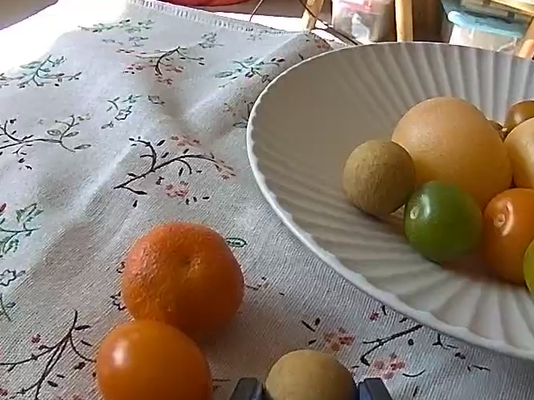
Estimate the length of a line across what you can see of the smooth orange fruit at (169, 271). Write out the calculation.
Actual size ≈ 3.7 cm
Edge pixels: (126, 258), (243, 295)
Size in pixels = √((243 − 126)² + (295 − 258)²) = 123 px
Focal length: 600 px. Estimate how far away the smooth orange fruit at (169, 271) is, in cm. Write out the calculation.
Depth = focal length × actual size ÷ size in pixels = 600 × 3.7 ÷ 123 = 18.0 cm
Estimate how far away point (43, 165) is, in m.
0.235
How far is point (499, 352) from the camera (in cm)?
14.1
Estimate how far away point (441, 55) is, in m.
0.288
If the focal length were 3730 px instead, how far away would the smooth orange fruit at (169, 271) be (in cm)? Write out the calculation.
Depth = focal length × actual size ÷ size in pixels = 3730 × 3.7 ÷ 123 = 112.2 cm
